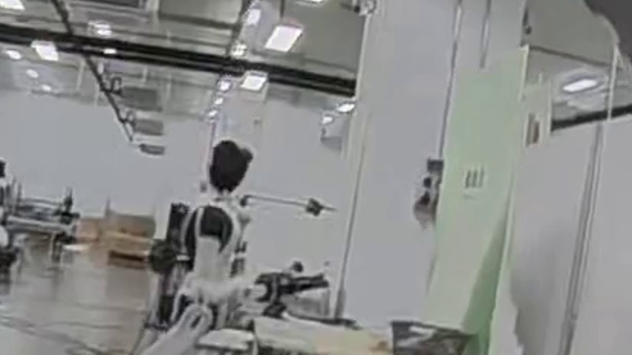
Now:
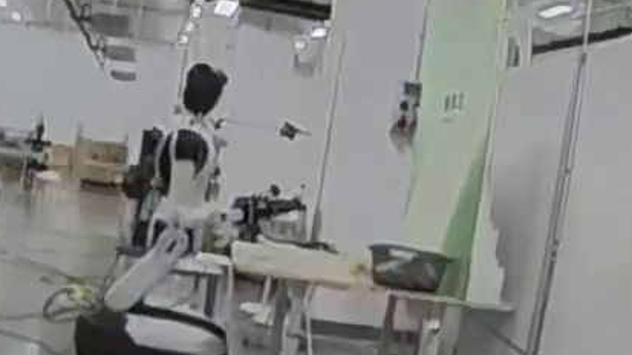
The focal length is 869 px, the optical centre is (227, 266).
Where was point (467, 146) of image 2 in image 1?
[487, 222]
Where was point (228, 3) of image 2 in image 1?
[256, 78]
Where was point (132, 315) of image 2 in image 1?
out of view
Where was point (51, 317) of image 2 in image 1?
out of view
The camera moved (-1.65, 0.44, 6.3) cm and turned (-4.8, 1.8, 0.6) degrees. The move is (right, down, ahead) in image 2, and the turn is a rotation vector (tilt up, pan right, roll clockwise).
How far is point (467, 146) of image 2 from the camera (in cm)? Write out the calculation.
Same point in image 1: (487, 222)
Lens distortion: too large to triangulate
Depth ≈ 357.9 cm
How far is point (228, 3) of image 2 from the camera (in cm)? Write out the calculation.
Same point in image 1: (256, 78)
Lens distortion: too large to triangulate
Depth ≈ 686.1 cm
